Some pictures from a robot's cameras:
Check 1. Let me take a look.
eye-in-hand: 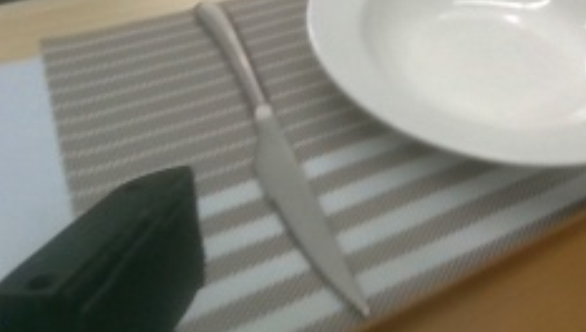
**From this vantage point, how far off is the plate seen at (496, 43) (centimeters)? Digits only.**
31.4

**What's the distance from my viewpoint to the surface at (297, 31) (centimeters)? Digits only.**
34.1

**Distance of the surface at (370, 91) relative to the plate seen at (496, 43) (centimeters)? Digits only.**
11.0

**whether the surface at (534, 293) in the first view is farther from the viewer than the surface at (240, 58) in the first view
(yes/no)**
No.

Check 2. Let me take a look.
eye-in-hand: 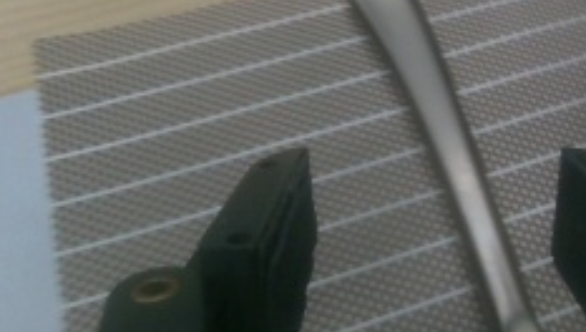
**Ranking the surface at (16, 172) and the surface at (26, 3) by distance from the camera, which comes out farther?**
surface at (26, 3)

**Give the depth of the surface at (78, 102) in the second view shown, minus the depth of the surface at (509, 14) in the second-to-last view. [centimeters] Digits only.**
-17.5

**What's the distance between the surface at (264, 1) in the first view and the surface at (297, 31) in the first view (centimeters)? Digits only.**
3.9

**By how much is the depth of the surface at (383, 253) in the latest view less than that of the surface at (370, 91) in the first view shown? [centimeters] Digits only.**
12.5

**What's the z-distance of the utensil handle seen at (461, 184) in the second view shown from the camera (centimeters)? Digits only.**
13.6

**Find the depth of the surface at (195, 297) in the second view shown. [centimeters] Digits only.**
7.1

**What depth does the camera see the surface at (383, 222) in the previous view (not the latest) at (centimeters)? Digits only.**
24.6

